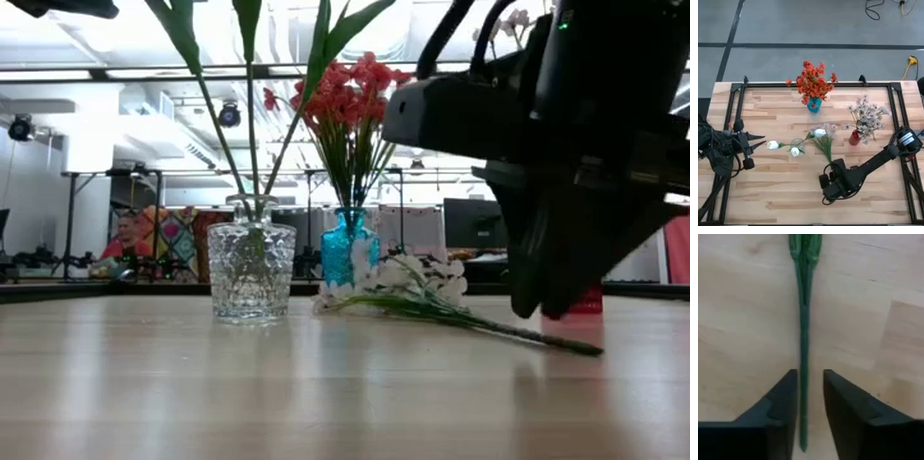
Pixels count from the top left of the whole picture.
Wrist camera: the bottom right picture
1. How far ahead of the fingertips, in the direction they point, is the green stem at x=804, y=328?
Looks like 2.3 centimeters.
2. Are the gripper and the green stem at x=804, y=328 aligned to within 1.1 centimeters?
no
